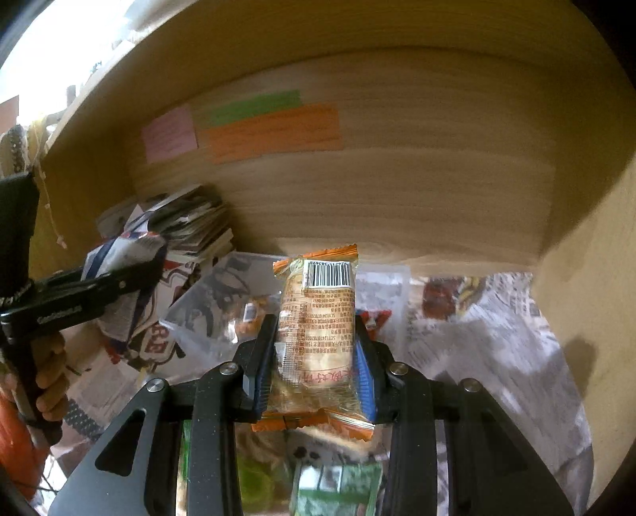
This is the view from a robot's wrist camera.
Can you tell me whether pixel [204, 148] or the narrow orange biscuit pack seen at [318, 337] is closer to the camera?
The narrow orange biscuit pack seen at [318, 337], by the look of it.
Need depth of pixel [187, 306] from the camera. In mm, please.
That's 275 mm.
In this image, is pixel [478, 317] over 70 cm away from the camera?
no
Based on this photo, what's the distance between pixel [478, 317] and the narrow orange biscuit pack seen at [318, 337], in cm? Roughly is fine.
Approximately 29 cm.
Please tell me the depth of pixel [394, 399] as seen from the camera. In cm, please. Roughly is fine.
It's 7 cm away.
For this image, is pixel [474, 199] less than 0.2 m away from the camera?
no
